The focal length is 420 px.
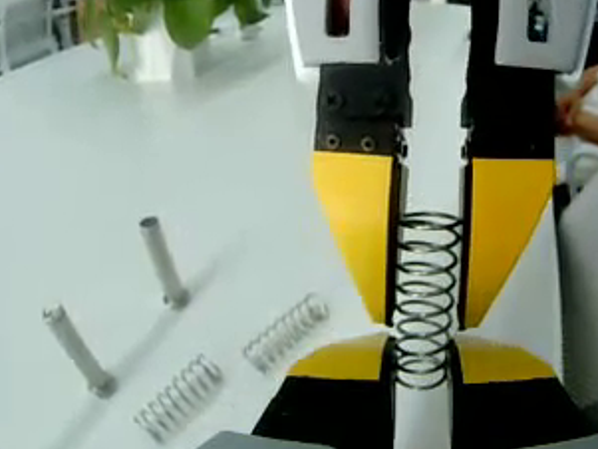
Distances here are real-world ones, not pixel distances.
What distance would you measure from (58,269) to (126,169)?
0.487 ft

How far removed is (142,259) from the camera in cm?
28.9

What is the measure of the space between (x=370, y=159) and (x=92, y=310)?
226 millimetres

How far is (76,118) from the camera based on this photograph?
0.535 m

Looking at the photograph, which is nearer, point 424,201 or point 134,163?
point 424,201

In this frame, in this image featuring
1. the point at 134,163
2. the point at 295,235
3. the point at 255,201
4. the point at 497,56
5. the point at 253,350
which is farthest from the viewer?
the point at 134,163

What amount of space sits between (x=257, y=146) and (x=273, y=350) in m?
0.259

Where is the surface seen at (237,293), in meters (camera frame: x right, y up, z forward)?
(-0.039, -0.043, 0.259)

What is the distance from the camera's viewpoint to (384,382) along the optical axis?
9.0 centimetres

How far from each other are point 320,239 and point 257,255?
4.6cm

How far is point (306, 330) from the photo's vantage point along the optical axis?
8.92 inches

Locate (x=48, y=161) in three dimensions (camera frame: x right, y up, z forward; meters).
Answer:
(-0.299, 0.056, 0.427)

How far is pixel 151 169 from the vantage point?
397mm

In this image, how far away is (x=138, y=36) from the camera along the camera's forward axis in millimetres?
597

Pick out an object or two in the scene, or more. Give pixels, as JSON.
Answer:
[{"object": "spring", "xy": [428, 289]}]

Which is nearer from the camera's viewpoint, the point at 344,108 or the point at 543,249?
the point at 344,108

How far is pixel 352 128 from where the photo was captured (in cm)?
10.5

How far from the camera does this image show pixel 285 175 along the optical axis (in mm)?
374
